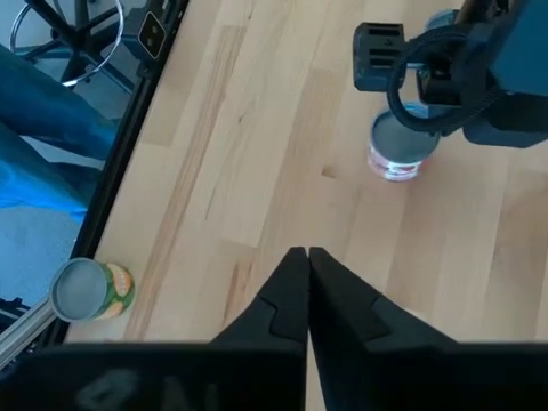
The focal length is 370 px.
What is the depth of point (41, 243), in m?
1.36
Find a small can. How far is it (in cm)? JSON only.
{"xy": [93, 285], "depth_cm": 37.6}
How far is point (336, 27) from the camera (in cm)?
45.9
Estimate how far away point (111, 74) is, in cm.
140.3
